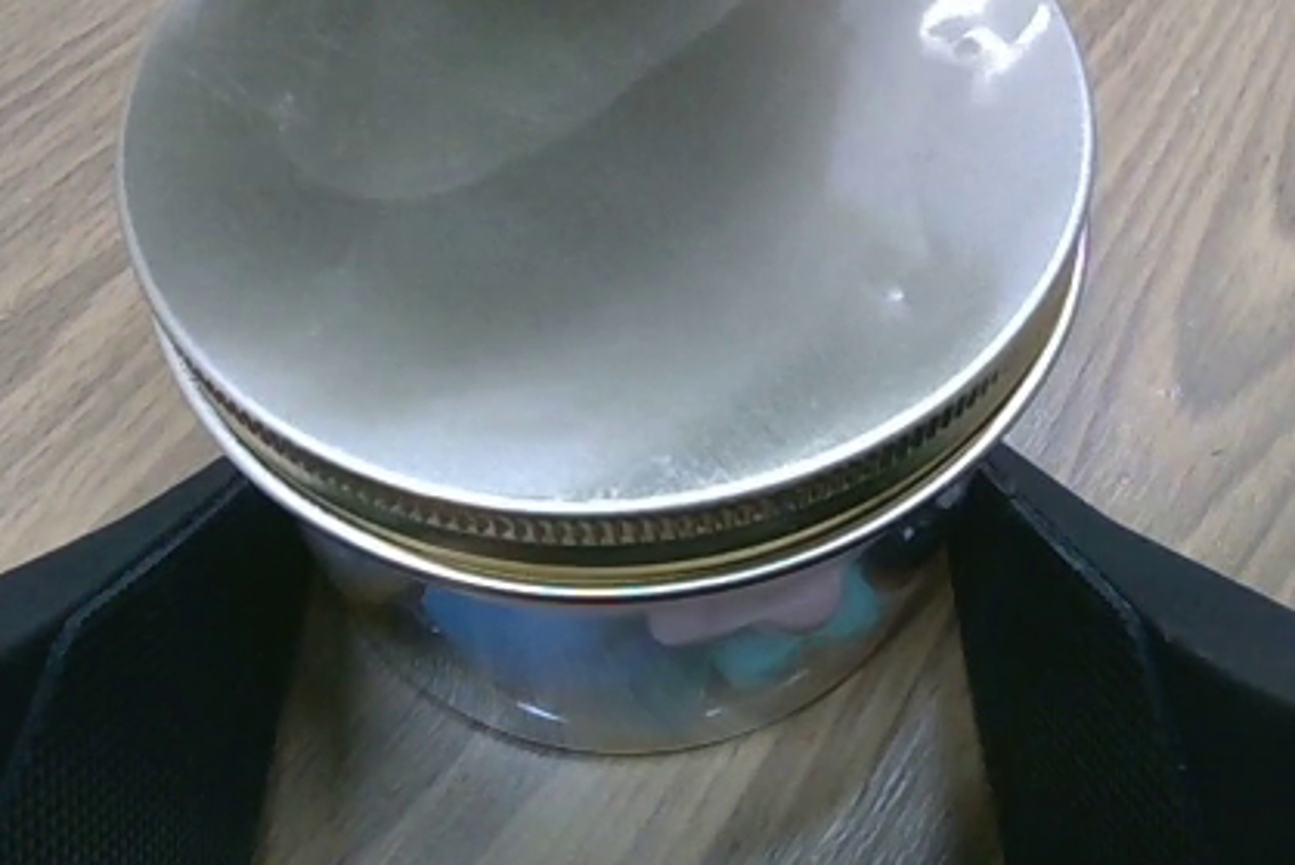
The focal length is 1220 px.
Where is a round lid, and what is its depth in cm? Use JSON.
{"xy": [636, 224], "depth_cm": 9.3}
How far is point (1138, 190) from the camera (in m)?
0.18
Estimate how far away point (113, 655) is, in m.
0.09
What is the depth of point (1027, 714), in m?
0.11
